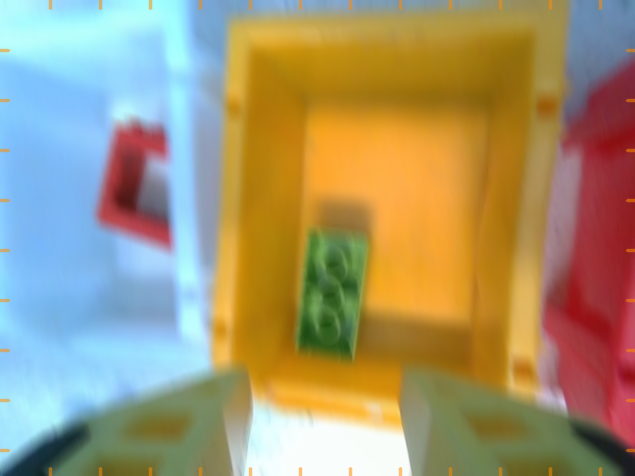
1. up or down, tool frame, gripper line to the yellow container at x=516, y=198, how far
26 millimeters up.
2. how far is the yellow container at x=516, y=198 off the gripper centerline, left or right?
67 millimeters to the right.
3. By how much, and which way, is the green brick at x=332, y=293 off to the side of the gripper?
5 millimeters to the right.
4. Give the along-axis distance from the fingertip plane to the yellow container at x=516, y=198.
Around 60 millimeters.
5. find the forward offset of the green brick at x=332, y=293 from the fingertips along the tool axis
Around 102 millimeters.
